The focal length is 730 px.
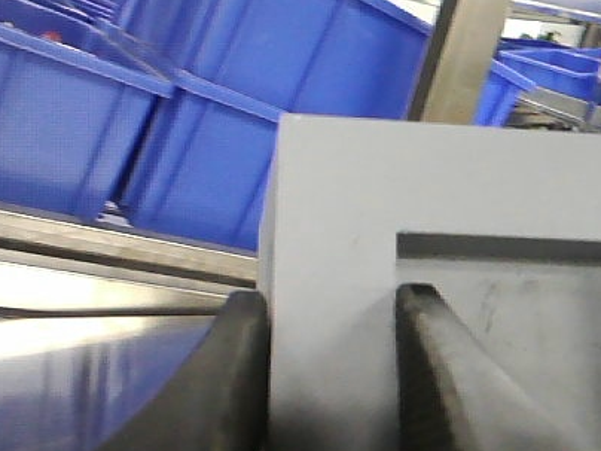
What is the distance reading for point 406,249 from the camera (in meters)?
0.126

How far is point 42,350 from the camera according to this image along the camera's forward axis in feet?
1.998

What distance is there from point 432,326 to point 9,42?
0.620 meters

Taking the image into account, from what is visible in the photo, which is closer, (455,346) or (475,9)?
(455,346)

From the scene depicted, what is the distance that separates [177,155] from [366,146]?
666mm

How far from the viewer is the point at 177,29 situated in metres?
0.797

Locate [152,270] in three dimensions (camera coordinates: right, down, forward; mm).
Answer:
(-149, 45, 757)

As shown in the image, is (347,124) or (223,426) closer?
(223,426)

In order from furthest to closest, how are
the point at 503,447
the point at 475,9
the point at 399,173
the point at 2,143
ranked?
the point at 475,9 → the point at 2,143 → the point at 399,173 → the point at 503,447

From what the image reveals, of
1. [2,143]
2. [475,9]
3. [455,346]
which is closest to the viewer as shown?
[455,346]

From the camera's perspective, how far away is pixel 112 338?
2.152 ft

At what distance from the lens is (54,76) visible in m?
0.676

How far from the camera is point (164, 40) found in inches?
32.04

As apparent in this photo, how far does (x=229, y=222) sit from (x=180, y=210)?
6.2 centimetres

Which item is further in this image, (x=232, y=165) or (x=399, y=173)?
(x=232, y=165)

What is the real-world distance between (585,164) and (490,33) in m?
0.693

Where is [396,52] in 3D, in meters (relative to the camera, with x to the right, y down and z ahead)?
(0.113, -0.203, 0.845)

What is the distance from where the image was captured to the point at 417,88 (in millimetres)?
792

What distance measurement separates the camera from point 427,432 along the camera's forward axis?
0.097 meters

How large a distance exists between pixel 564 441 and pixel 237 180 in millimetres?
749

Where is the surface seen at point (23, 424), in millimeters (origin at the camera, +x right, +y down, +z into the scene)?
(-187, 133, 522)

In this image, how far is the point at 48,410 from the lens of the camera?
543 millimetres
